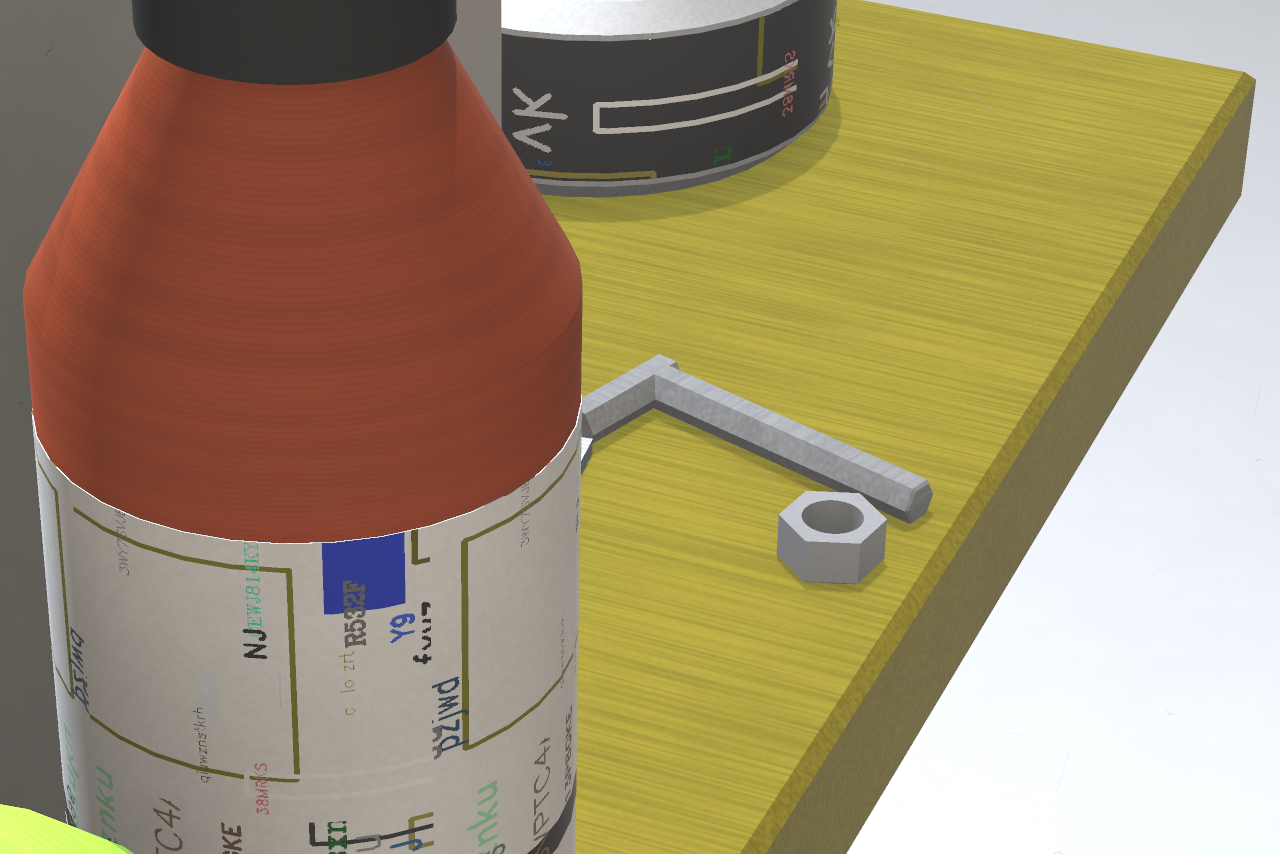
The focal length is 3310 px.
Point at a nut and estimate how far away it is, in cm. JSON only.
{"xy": [831, 537], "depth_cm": 44.7}
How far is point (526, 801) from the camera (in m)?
0.336
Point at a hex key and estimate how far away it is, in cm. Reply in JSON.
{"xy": [753, 434], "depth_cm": 47.6}
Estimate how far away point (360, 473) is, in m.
0.303
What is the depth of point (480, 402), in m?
0.306
